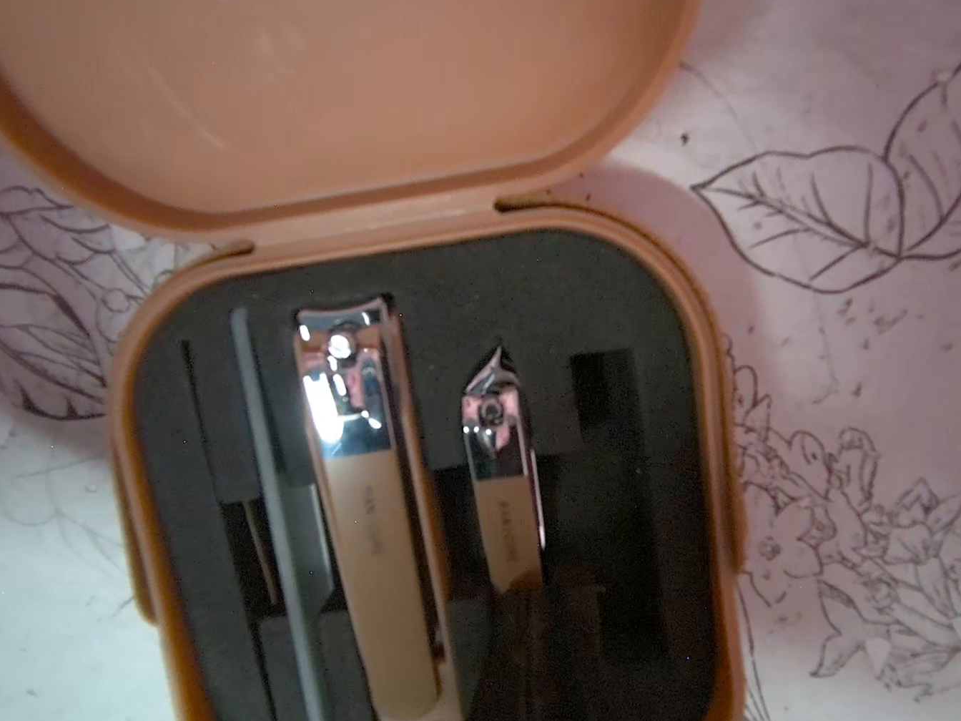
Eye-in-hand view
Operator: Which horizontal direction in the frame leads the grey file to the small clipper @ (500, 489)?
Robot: Right
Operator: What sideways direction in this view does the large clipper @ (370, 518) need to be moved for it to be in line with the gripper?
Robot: Right
